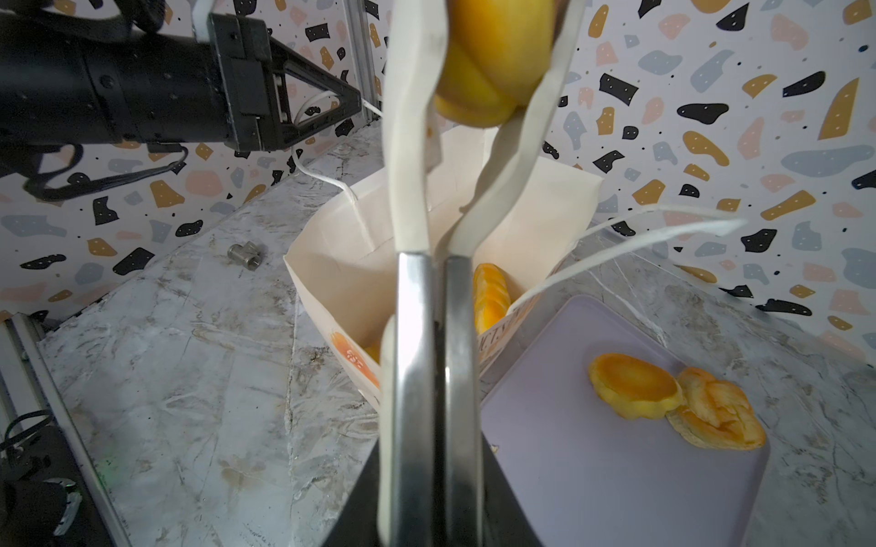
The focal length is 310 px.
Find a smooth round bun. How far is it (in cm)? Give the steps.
Position in the image: (640, 390)
Edges: (623, 416), (645, 361)
Size in the image = sqrt((645 - 623)^2 + (416 - 361)^2) = 59 px
Real size ≈ 6.8 cm
Depth = focal length * real size / size in the image = 310 * 6.8 / 59 = 35.7 cm
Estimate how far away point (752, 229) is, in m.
0.443
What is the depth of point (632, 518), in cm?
33.1
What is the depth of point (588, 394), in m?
0.400
